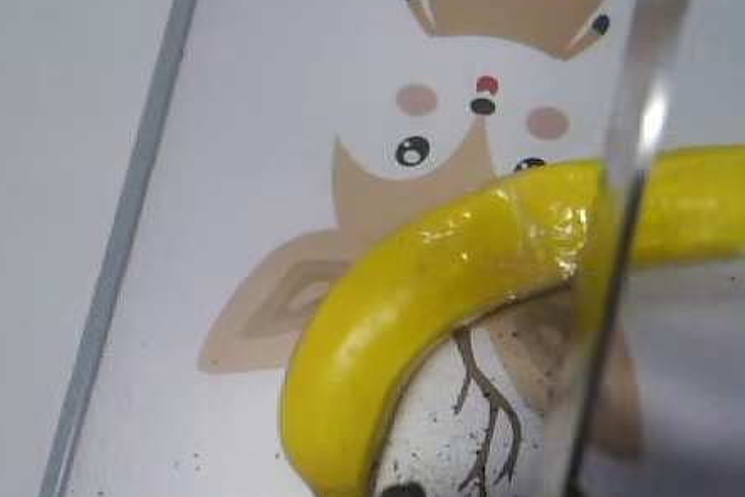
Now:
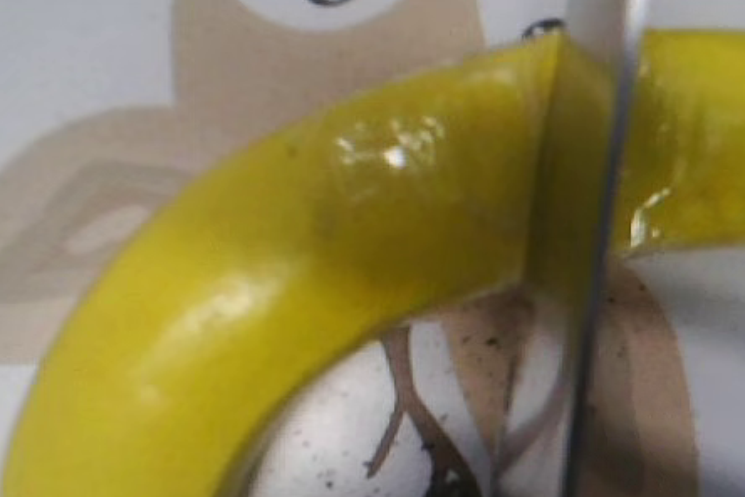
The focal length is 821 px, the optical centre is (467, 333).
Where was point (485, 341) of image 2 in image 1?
[511, 335]
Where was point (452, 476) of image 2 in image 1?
[501, 410]
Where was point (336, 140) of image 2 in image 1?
[421, 232]
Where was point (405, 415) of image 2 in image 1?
[471, 379]
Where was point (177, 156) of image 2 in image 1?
[340, 254]
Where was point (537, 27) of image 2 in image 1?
[523, 163]
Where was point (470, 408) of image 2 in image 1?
[507, 372]
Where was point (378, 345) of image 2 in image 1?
[453, 341]
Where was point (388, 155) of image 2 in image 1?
[447, 236]
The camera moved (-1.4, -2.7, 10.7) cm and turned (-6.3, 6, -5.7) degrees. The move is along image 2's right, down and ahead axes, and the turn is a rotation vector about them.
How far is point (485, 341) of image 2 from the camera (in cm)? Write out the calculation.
In image 1: (511, 335)
Lens distortion: small
Corrected for the turn = (511, 335) rotated by (6.3, -6, 5.7) degrees = (429, 245)
Parallax in y = 245 - 341 = -96 px
Pixels from centre = 245 - 333 = -88 px
Depth = (focal length * move down - pixels from centre * move ahead) / parallax = (821 * (-2.7) - (-88) * 10.7) / (-96) = (-2216.7 - (-941.6)) / (-96) = -1275.1 / (-96) = 13.3 cm
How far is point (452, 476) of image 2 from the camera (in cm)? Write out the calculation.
In image 1: (501, 410)
Lens distortion: small
Corrected for the turn = (501, 410) rotated by (6.3, -6, 5.7) degrees = (412, 318)
Parallax in y = 318 - 476 = -158 px
Pixels from centre = 318 - 333 = -15 px
Depth = (focal length * move down - pixels from centre * move ahead) / parallax = (821 * (-2.7) - (-15) * 10.7) / (-158) = (-2216.7 - (-160.5)) / (-158) = -2056.2 / (-158) = 13.0 cm
